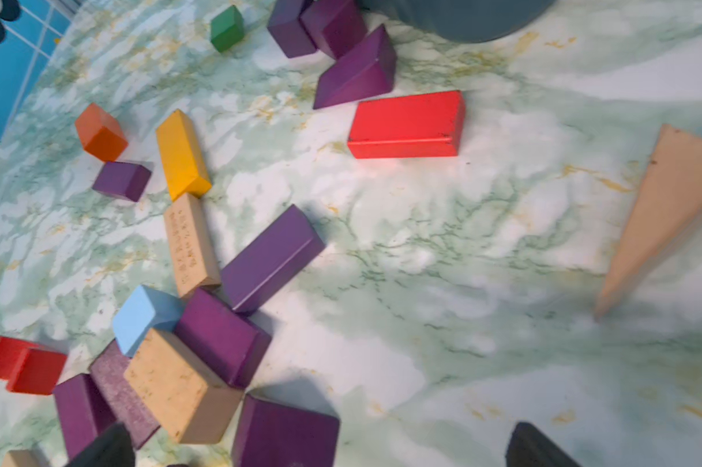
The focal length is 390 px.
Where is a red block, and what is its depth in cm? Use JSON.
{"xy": [409, 125], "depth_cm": 20.5}
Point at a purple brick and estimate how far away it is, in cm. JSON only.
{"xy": [282, 250], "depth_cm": 21.3}
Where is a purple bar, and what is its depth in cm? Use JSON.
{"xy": [216, 334], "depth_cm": 21.1}
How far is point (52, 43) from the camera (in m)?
0.68
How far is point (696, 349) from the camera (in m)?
0.13
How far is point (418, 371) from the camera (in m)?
0.17
